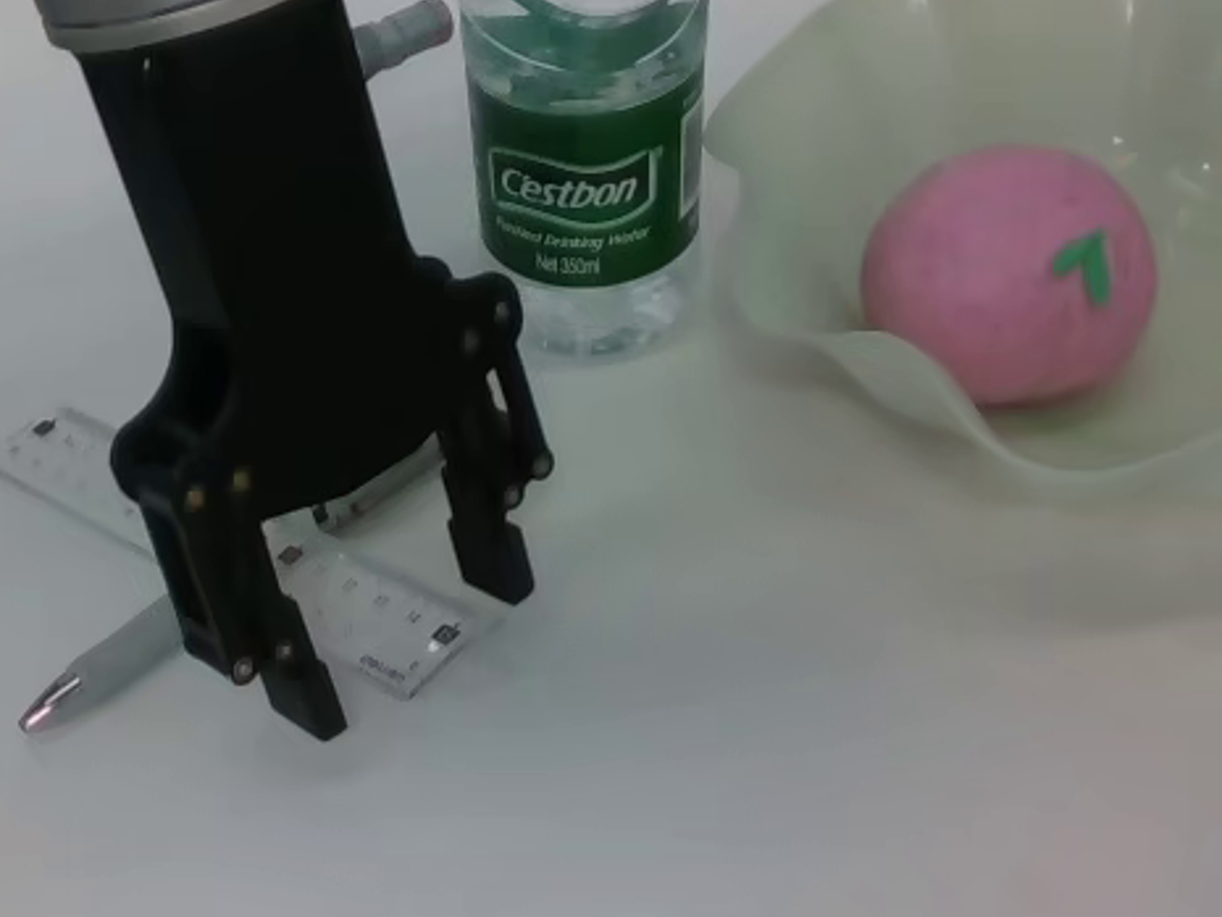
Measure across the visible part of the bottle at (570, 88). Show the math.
Actual size ≈ 5.6 cm
Opposite edges: (469, 88), (702, 88)
Size in the image = 702 - 469 = 233 px
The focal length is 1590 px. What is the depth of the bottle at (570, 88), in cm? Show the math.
Depth = focal length · actual size / size in the image = 1590 · 5.6 / 233 = 38.2 cm
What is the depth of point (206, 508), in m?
0.281
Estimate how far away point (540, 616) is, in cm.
37.6
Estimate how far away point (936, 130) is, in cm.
45.0
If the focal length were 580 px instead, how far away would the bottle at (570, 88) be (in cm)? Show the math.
Depth = focal length · actual size / size in the image = 580 · 5.6 / 233 = 13.9 cm
